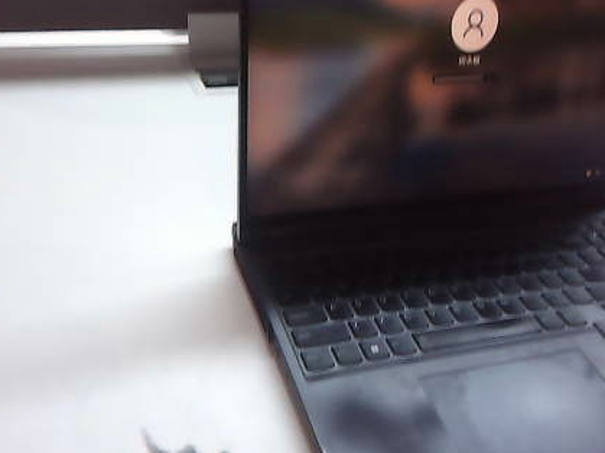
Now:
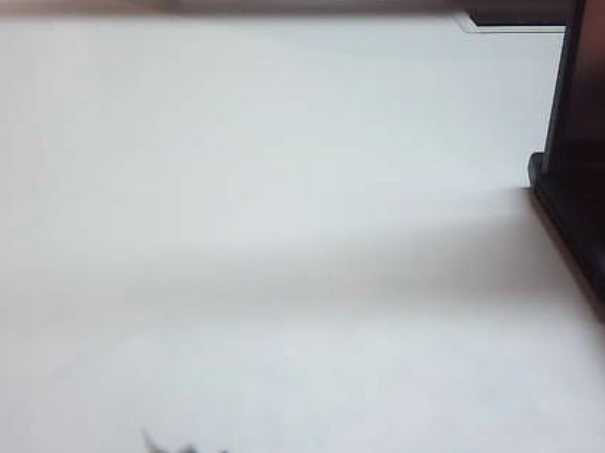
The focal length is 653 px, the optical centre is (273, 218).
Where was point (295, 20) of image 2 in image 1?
[43, 86]
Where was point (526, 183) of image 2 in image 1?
[230, 245]
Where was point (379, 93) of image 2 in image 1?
[119, 164]
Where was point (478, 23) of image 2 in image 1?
[206, 85]
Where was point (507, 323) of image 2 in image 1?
[207, 369]
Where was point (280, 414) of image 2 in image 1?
out of view
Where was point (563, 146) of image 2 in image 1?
[248, 219]
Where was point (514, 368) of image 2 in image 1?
[208, 405]
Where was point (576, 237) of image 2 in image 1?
[256, 293]
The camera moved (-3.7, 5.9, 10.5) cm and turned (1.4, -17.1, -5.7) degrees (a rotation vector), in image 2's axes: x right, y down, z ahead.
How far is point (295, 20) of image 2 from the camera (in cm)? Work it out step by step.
Match in image 1: (43, 86)
Lens distortion: small
With the camera's turn undone = (43, 86) rotated by (-1.4, 17.1, 5.7) degrees = (259, 98)
Shift in y = 98 - 20 = 78 px
Pixels from centre = 98 - 218 = -120 px
Depth = (focal length * move down - pixels from centre * move ahead) / shift = (653 * 5.9 - (-120) * 10.5) / 78 = (3852.7 - (-1260)) / 78 = 5112.7 / 78 = 65.5 cm
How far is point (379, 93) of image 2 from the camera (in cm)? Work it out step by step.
Match in image 1: (119, 164)
Lens distortion: small
With the camera's turn undone = (119, 164) rotated by (-1.4, 17.1, 5.7) degrees = (322, 176)
Shift in y = 176 - 93 = 83 px
Pixels from centre = 176 - 218 = -42 px
Depth = (focal length * move down - pixels from centre * move ahead) / shift = (653 * 5.9 - (-42) * 10.5) / 83 = (3852.7 - (-441)) / 83 = 4293.7 / 83 = 51.7 cm
